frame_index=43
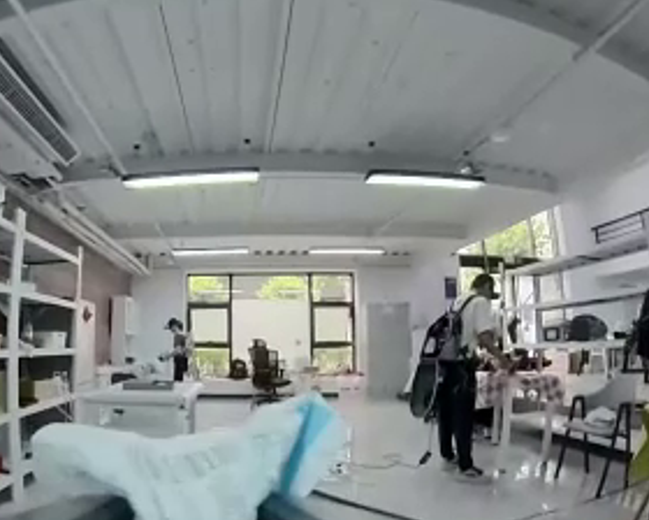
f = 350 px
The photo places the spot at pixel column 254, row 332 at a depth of 556 cm.
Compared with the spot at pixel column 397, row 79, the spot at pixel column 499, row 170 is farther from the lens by 137 cm.
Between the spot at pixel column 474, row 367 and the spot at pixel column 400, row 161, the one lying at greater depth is the spot at pixel column 400, row 161.
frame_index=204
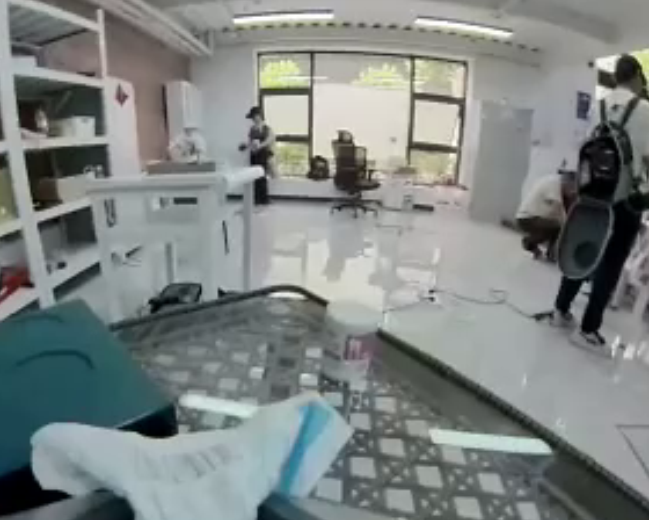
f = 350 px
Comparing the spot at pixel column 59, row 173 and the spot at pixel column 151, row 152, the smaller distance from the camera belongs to the spot at pixel column 59, row 173.
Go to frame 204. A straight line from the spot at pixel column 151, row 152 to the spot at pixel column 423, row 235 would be 351 cm long.
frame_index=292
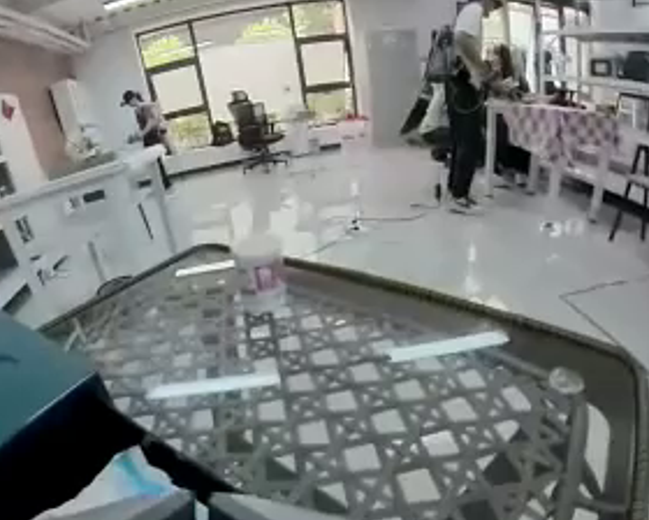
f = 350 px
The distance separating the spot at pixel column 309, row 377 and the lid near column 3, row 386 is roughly 26 cm.
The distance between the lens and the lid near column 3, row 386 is 18 cm.
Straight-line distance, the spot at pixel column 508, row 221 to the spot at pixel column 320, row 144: 386 cm.
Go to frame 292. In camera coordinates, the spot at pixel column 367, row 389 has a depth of 30 cm.
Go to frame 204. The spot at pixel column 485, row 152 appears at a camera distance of 534 cm.
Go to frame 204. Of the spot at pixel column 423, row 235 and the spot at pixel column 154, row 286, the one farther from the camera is the spot at pixel column 423, row 235.
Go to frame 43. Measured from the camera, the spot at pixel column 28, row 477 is 159 cm away.
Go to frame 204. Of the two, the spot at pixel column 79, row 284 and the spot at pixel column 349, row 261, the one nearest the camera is the spot at pixel column 79, row 284.
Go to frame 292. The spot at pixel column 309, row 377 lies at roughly 31 cm from the camera.
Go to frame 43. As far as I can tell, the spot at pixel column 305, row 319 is 580 cm from the camera.
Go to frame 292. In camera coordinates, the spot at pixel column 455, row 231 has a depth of 239 cm.
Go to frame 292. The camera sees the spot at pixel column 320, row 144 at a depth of 579 cm.
